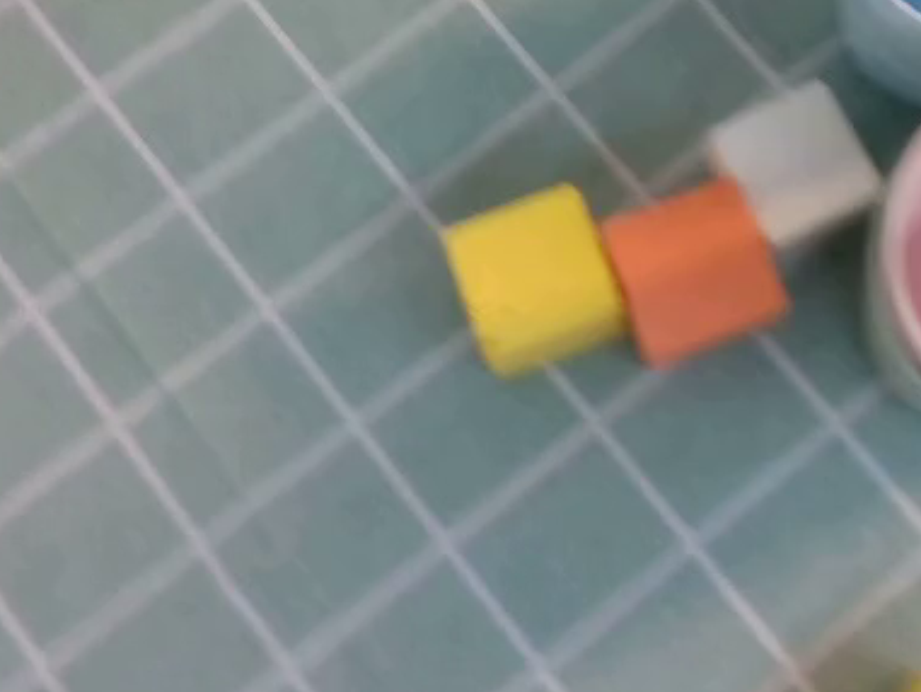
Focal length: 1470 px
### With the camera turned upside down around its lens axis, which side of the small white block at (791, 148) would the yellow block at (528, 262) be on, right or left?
right

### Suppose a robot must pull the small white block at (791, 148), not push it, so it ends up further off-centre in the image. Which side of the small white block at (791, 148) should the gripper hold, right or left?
right

